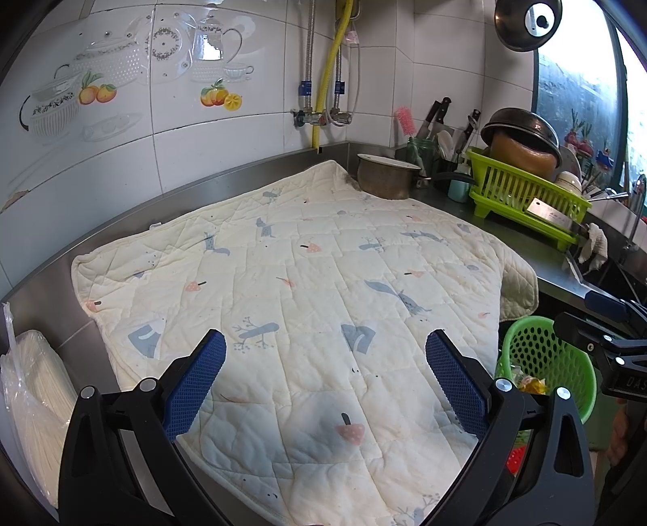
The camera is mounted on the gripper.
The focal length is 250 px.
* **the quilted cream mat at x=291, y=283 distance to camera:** 13.8 in.
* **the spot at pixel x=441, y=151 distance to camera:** 29.0 in.
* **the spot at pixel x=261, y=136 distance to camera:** 19.5 in.
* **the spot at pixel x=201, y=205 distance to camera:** 16.1 in.
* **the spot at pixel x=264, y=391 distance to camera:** 8.4 in.
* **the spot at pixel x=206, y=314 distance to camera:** 11.4 in.
